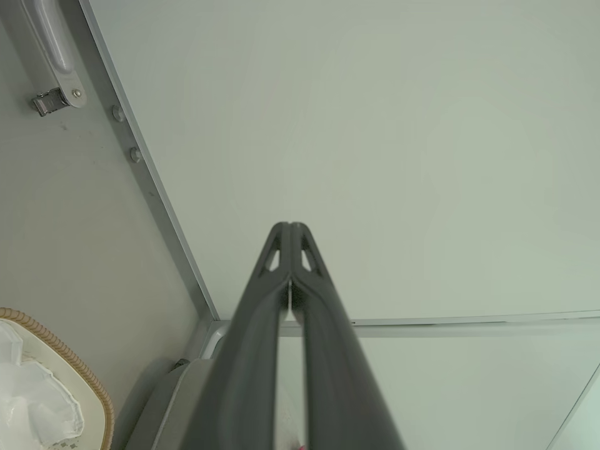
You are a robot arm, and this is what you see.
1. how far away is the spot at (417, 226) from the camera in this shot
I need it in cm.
roughly 69.0 centimeters
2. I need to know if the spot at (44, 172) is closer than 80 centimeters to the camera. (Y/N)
Y
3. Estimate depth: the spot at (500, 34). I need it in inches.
roughly 18.7 inches
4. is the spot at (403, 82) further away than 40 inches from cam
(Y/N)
N
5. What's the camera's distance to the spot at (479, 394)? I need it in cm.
roughly 98.9 centimeters
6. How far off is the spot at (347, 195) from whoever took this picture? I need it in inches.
roughly 26.3 inches
